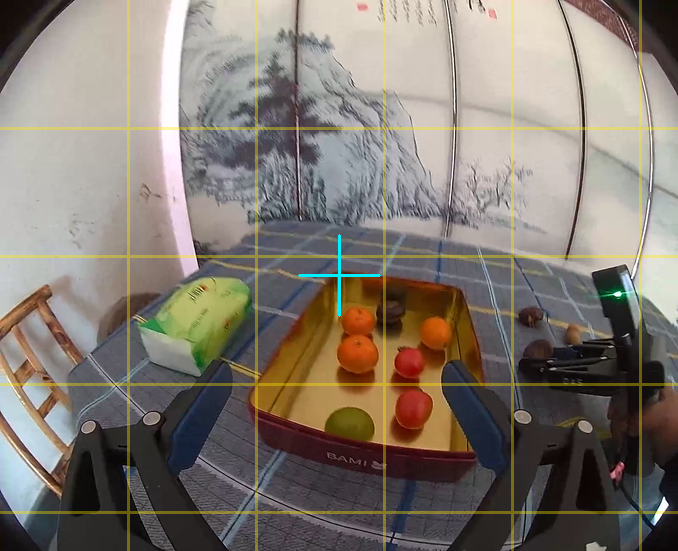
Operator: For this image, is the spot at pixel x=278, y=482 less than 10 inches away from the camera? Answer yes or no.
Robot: yes
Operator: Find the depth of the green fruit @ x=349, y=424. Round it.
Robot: about 7 inches
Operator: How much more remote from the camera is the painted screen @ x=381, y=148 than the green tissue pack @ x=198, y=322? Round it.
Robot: about 18 inches
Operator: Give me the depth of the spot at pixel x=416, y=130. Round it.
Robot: about 26 inches
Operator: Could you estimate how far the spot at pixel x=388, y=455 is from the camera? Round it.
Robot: about 5 inches
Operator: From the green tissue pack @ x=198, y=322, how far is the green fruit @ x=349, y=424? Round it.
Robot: about 7 inches
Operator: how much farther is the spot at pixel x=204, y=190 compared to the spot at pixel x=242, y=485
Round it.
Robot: about 28 inches
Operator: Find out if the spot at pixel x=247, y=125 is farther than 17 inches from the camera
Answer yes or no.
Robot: yes
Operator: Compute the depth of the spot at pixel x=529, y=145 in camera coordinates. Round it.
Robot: about 22 inches
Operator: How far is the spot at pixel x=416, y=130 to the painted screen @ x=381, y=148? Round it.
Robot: about 5 inches
